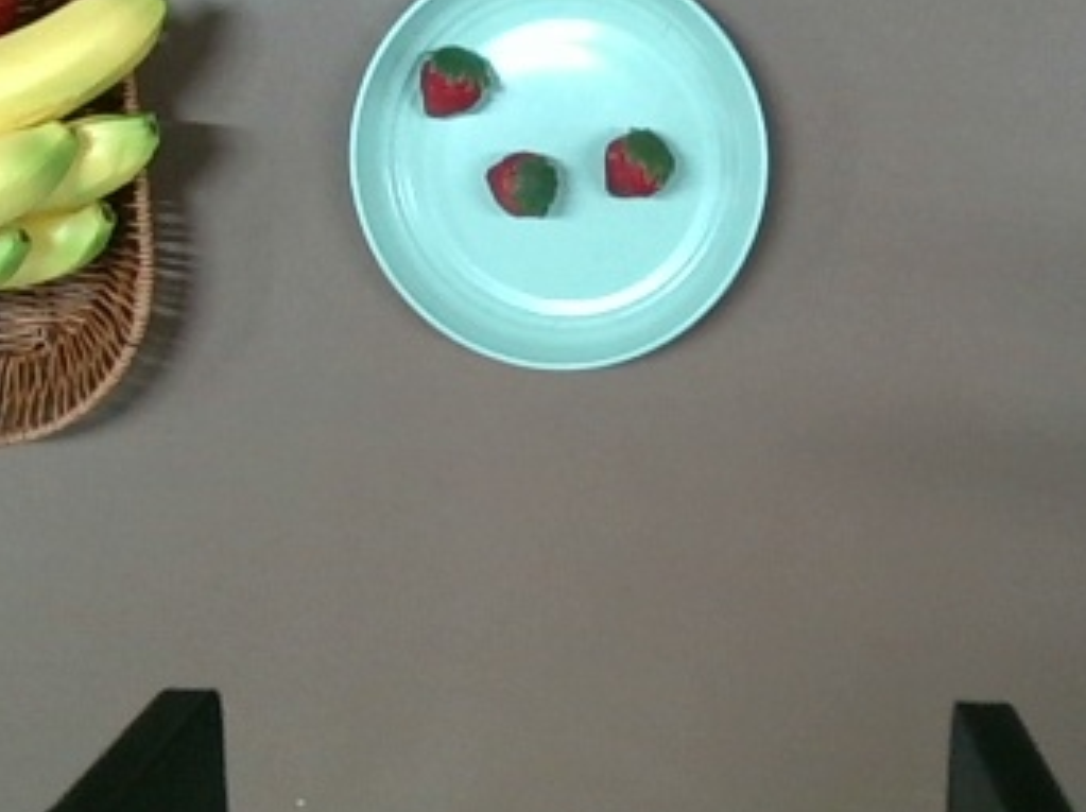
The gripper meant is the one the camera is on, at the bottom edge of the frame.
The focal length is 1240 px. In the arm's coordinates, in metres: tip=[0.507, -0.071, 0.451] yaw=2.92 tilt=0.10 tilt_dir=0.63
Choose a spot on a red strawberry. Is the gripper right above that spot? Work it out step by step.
Red strawberry: pixel (638, 157)
Spot straight below the gripper: (704, 290)
Offset right in the picture: about -0.029 m
Offset up in the picture: about 0.064 m
Picture right, in the arm's axes = (cos(yaw), sin(yaw)) = (cos(2.92), sin(2.92)) = (-0.976, 0.220)
Picture up, in the arm's axes = (-sin(yaw), cos(yaw)) = (-0.220, -0.976)
Move = offset right * picture right + offset up * picture up = -0.029 * (-0.976, 0.220) + 0.064 * (-0.220, -0.976) = (0.014, -0.069) m
Target = tip + move = (0.507, -0.071) + (0.014, -0.069) = (0.521, -0.140) m
Distance to move = sqrt(0.014^2 + (-0.069)^2) = 0.070 m
Lined up (within 0.02 m)? 0.070 >= 0.02, so no
